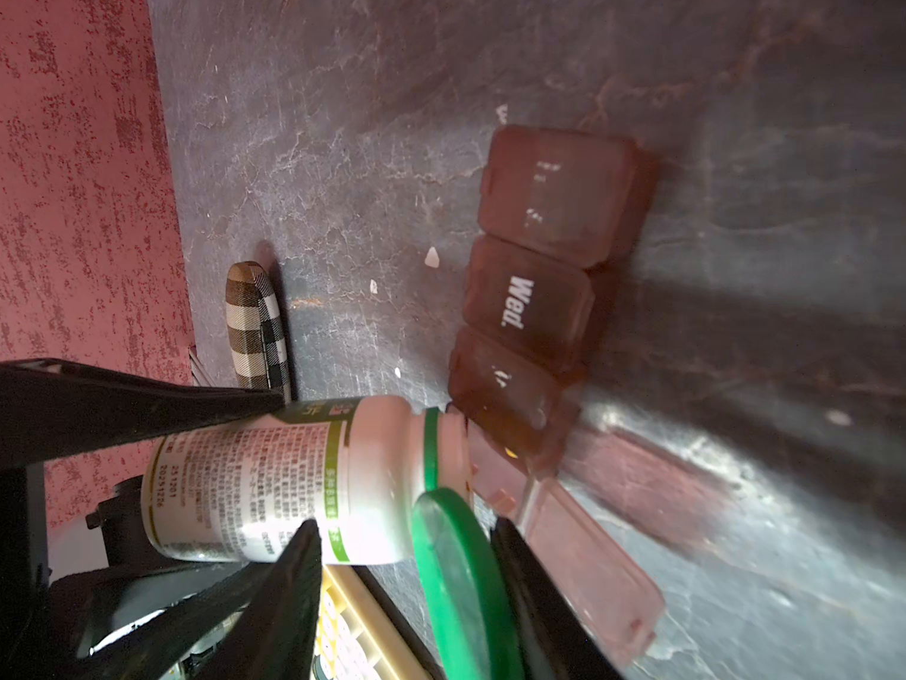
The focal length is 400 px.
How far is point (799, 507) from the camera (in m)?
0.092
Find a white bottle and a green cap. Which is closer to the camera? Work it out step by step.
White bottle: at (341, 463), depth ≈ 11.8 cm
Green cap: at (463, 587), depth ≈ 7.7 cm
Compare the depths: 7.7 < 11.8
Answer: green cap
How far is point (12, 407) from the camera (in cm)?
9.1
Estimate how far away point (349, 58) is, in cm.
19.3
